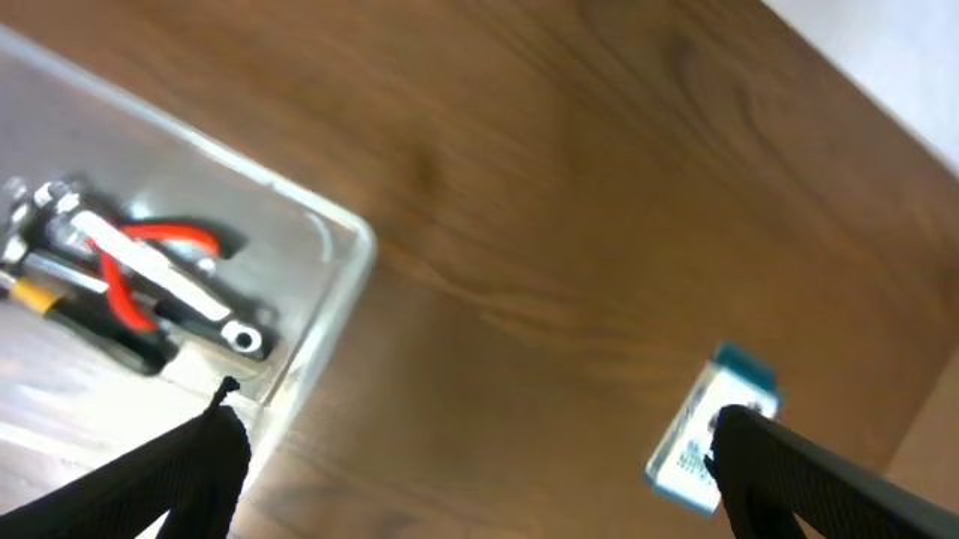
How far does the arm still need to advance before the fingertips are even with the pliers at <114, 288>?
Roughly 8.5 inches
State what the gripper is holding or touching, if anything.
The gripper does not appear to be holding anything.
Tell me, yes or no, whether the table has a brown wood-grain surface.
Yes, it does.
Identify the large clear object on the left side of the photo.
It is a clear plastic bin with tools inside.
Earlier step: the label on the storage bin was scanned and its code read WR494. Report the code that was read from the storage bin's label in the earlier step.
The code read from the storage bin's label was WR494.
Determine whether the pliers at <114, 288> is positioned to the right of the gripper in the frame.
No
